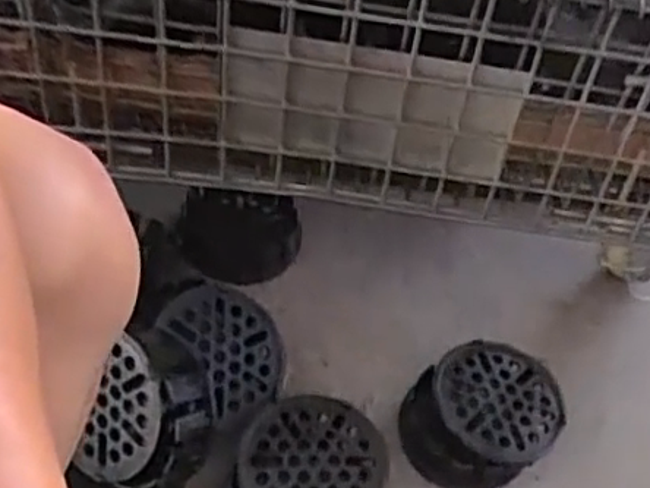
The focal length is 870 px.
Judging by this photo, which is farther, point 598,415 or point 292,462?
point 598,415

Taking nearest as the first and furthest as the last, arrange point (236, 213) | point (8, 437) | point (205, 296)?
point (8, 437), point (205, 296), point (236, 213)

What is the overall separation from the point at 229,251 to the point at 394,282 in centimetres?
19.0

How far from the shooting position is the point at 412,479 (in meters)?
0.824

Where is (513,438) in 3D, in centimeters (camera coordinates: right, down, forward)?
(17.6, 18.2, 79.5)

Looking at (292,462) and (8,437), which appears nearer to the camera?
(8,437)

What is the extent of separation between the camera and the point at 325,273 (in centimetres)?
96.8

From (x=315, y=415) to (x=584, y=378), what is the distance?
0.308m

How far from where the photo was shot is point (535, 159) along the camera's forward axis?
81.2 cm

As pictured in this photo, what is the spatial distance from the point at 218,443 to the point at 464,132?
0.339 meters

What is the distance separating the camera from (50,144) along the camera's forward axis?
38.5cm

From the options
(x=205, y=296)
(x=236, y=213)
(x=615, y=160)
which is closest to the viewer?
(x=615, y=160)

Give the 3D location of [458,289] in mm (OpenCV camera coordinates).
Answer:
(147, 50, 940)

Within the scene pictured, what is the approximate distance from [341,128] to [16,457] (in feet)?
1.708

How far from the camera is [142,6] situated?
0.674 metres

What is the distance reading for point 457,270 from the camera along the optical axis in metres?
0.927

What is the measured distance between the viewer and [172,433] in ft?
2.352

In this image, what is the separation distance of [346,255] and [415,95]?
0.286 meters

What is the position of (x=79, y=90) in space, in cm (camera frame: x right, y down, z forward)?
(-20.3, -12.8, 75.8)

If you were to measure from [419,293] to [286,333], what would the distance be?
158 mm

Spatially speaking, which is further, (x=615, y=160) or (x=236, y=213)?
(x=236, y=213)

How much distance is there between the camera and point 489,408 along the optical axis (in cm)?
81.3

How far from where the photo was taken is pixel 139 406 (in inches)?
28.59
